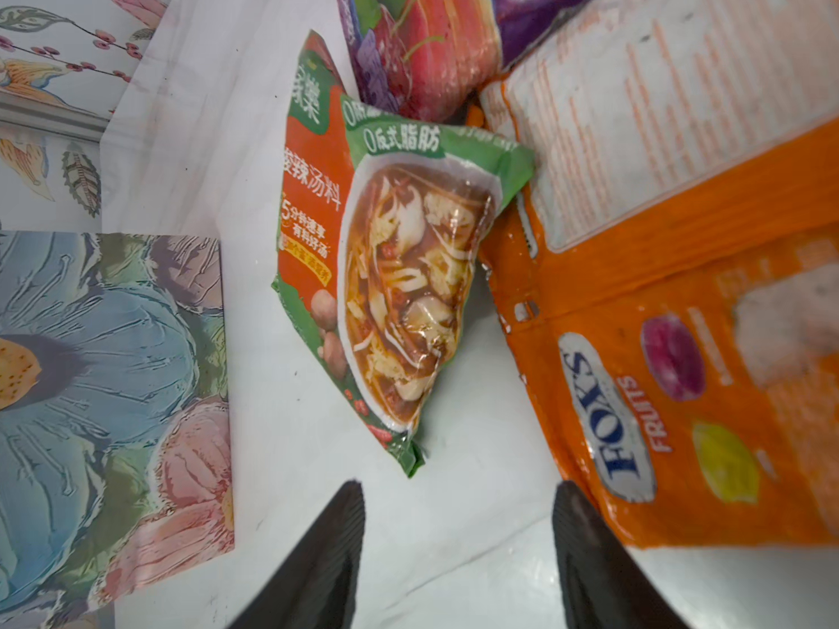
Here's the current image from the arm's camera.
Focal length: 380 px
For an arm entering from the right edge of the camera's view, which of the orange pouch at [744, 259] or the green-and-orange food pouch at [396, 189] is first in line? Answer: the orange pouch
If I put my fingers on the right side of the orange pouch at [744, 259], from the camera's view, are they between the orange pouch at [744, 259] and the green-and-orange food pouch at [396, 189]? Answer: no
Under the convention that brightness falls off with distance from the lens in a depth image, which object shows up more dimly, the orange pouch at [744, 259] or the green-and-orange food pouch at [396, 189]? Answer: the green-and-orange food pouch
Which of the orange pouch at [744, 259] or the green-and-orange food pouch at [396, 189] would a ball rolled straight from the camera at constant speed take longer to hit, if aimed at each in turn? Answer: the green-and-orange food pouch
